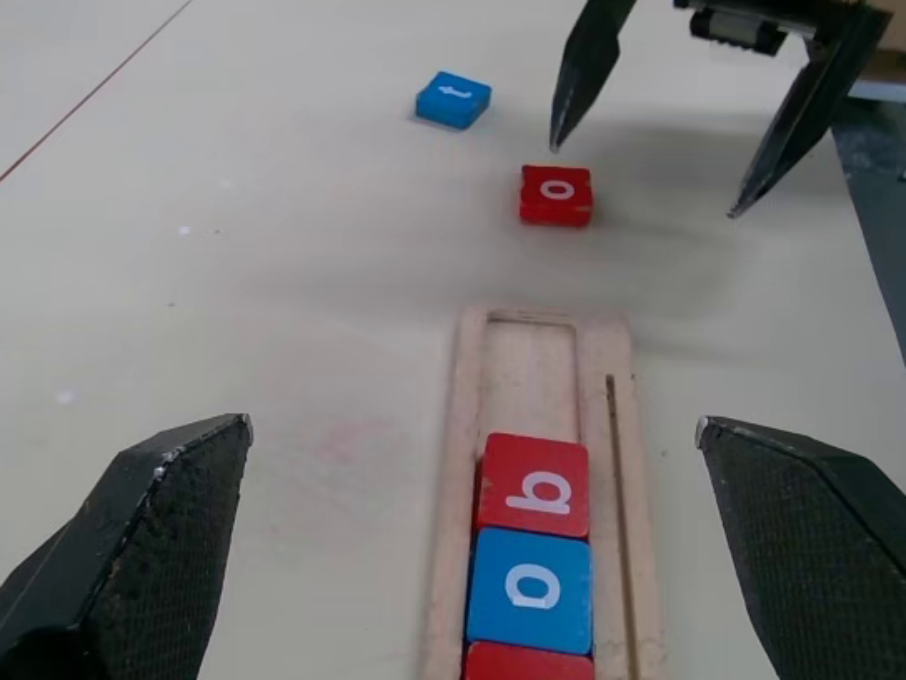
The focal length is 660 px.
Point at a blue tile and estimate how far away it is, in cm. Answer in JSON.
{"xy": [455, 99], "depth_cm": 31.8}
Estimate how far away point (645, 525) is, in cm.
18.5
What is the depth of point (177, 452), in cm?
7.7
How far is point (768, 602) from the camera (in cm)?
8.2
